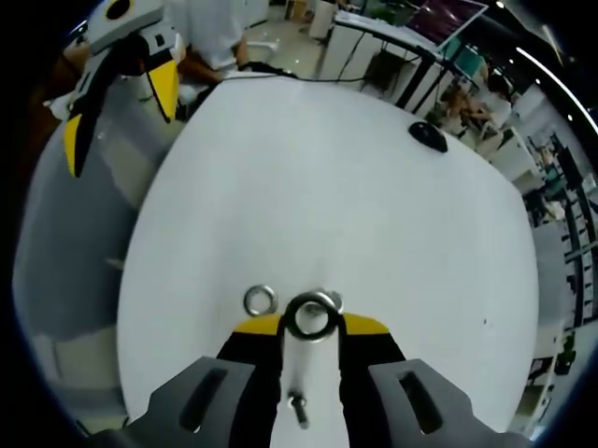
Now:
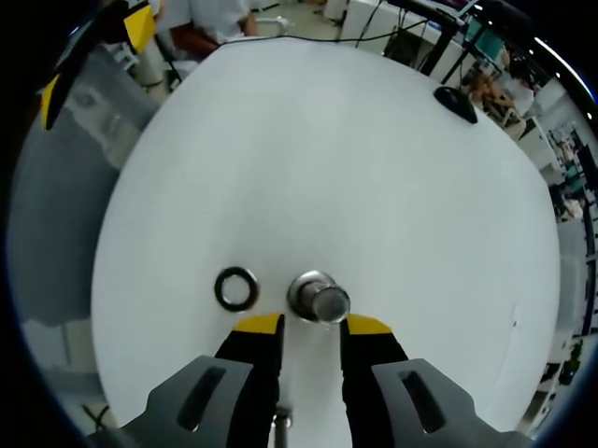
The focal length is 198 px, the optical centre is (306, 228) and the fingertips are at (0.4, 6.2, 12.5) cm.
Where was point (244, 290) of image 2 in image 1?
[266, 302]
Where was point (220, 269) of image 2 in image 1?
[246, 287]
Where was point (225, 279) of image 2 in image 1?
[251, 295]
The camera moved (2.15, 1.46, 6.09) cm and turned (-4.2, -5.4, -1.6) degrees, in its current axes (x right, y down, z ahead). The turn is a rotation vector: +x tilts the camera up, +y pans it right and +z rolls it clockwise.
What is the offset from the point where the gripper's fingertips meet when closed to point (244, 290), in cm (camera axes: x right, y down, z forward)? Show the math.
In image 1: (266, 302)
Lens distortion: small
Corrected for the turn = (266, 302) rotated by (4.2, 5.4, 1.6) degrees = (284, 284)
Shift in x = 284 - 244 = 40 px
Pixels from centre = 284 - 306 = -22 px
Depth = (focal length * move right - pixels from centre * move ahead) / shift = (198 * 2.15 - (-22) * 6.09) / 40 = (425.7 - (-133.98)) / 40 = 559.68 / 40 = 14.0 cm
Right of the camera ≈ -4.7 cm
Down from the camera ≈ 4.7 cm
Offset = (right, down, depth) - fingertips = (-4.7, 4.7, 14.0) - (0.4, 6.2, 12.5) = (-5.1, -1.5, 1.5) cm
Between the fingers? no
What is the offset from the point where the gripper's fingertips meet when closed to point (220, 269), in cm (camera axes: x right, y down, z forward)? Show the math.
In image 1: (246, 287)
Lens distortion: small
Corrected for the turn = (246, 287) rotated by (4.2, 5.4, 1.6) degrees = (265, 269)
Shift in x = 265 - 220 = 45 px
Pixels from centre = 265 - 306 = -41 px
Depth = (focal length * move right - pixels from centre * move ahead) / shift = (198 * 2.15 - (-41) * 6.09) / 45 = (425.7 - (-249.69)) / 45 = 675.39 / 45 = 15.0 cm
Right of the camera ≈ -7.1 cm
Down from the camera ≈ 3.4 cm
Offset = (right, down, depth) - fingertips = (-7.1, 3.4, 15.0) - (0.4, 6.2, 12.5) = (-7.5, -2.8, 2.5) cm
Between the fingers? no
